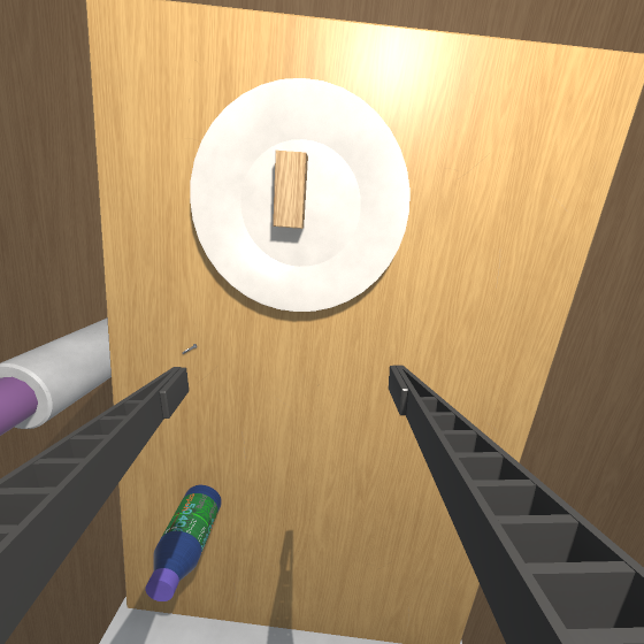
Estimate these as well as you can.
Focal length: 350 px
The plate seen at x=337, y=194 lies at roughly 0.355 meters from the camera.
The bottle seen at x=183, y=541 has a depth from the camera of 0.391 meters.
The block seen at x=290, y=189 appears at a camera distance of 0.333 meters.
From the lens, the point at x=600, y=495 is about 1.230 meters away.
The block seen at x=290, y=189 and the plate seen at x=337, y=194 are 0.051 meters apart.
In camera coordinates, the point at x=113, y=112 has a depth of 0.346 meters.
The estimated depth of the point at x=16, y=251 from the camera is 1.073 meters.
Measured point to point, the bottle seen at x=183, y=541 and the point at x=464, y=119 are 0.536 meters apart.
